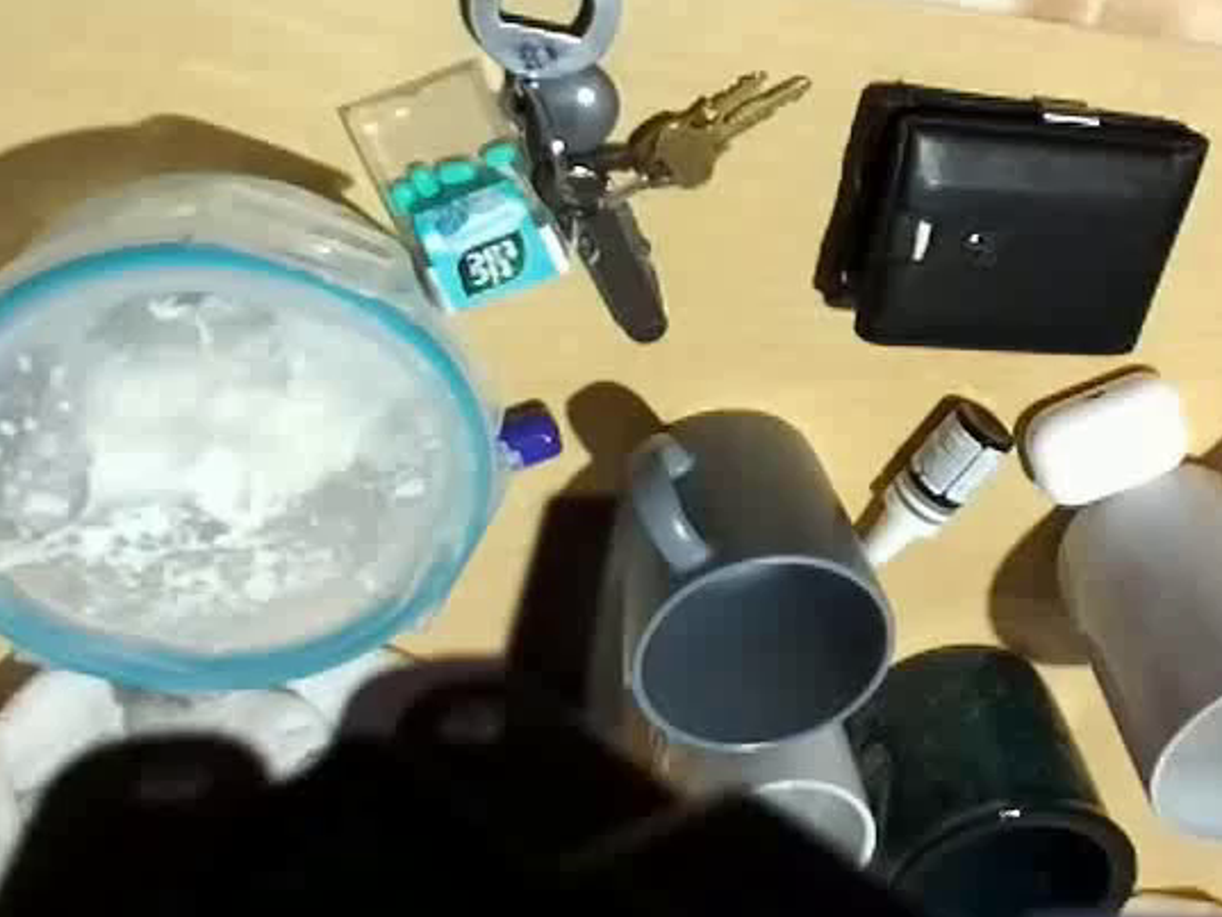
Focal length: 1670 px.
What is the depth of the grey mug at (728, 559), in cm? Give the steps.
Actual size ≈ 11.6 cm
Edge pixels: (683, 423), (788, 738)
Size in pixels = √((788 - 683)² + (738 - 423)²) = 332 px
Depth = focal length × actual size / size in pixels = 1670 × 11.6 / 332 = 58.3 cm
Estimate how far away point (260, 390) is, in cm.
46.7
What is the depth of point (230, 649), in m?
0.512
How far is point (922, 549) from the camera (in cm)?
66.1
